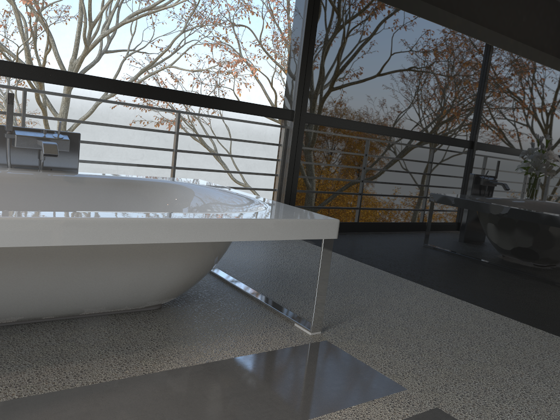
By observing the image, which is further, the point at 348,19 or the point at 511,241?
the point at 348,19

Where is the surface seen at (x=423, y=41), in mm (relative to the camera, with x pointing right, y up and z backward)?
(929, 1065, -3151)

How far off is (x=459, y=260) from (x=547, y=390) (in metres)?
1.15

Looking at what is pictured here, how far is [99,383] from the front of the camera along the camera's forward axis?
149cm

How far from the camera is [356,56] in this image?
364cm

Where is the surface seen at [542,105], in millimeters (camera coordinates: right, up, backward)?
(1368, 517, -2525)

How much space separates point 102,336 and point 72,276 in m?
0.27

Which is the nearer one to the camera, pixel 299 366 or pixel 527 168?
pixel 299 366

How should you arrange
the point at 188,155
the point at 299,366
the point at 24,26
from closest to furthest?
the point at 299,366
the point at 188,155
the point at 24,26

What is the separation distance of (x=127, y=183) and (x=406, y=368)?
5.63 ft

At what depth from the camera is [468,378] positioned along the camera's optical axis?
1.83 metres

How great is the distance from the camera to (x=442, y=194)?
118 inches

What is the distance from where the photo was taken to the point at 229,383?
1581 mm

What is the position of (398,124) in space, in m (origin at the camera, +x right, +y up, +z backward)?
(0.81, 0.55, -3.30)

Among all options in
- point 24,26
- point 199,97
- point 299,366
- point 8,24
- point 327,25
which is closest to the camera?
point 299,366

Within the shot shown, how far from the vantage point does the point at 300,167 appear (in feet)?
13.7

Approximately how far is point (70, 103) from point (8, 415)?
392 centimetres

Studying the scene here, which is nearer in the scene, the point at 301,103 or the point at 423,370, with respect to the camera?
the point at 423,370

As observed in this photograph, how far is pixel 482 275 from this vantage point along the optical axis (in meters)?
2.78

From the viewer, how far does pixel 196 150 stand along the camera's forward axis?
544cm

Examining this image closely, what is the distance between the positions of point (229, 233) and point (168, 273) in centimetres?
37

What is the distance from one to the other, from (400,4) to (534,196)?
1611mm

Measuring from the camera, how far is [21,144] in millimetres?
2470
